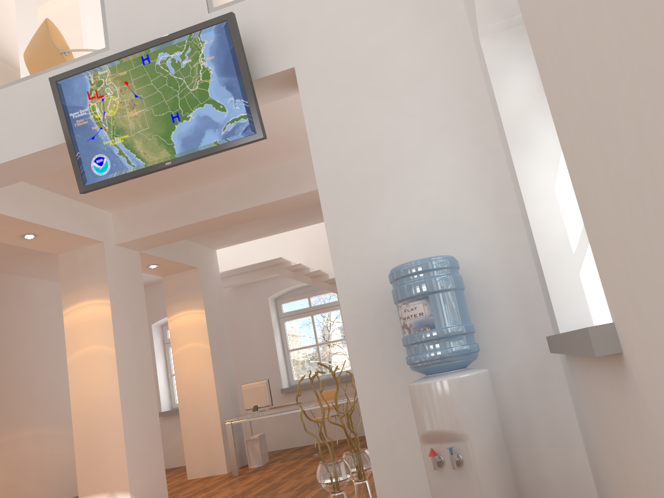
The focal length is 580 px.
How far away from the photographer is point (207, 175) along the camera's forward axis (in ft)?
20.7

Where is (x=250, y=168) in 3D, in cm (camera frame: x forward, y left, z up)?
(634, 90, 89)

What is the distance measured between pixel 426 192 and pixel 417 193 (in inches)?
2.3

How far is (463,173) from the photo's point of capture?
10.9 feet

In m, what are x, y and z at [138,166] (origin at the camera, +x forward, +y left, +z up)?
(3.86, 1.30, 0.55)

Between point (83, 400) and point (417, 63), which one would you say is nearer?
point (417, 63)

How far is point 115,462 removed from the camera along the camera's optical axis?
6107mm

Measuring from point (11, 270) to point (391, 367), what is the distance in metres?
7.22

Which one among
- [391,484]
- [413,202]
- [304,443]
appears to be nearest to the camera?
[391,484]

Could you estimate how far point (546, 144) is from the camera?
9.64ft

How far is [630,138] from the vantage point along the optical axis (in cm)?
102

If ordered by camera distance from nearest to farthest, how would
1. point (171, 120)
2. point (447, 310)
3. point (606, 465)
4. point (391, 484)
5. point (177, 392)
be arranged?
1. point (606, 465)
2. point (447, 310)
3. point (391, 484)
4. point (171, 120)
5. point (177, 392)

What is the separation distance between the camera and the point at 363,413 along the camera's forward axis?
3.26 metres

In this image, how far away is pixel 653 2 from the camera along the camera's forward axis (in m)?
0.78

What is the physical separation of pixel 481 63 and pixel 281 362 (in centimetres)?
781

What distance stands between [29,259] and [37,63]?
4481mm

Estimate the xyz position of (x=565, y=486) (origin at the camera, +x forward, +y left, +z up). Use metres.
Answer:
(2.93, -1.19, -1.21)

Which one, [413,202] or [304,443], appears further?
[304,443]

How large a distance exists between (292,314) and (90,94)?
7097 mm

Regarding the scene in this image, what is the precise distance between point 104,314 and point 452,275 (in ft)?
15.7

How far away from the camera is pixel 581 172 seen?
4.80 feet

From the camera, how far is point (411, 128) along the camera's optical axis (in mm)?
3467

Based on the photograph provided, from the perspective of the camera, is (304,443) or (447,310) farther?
(304,443)
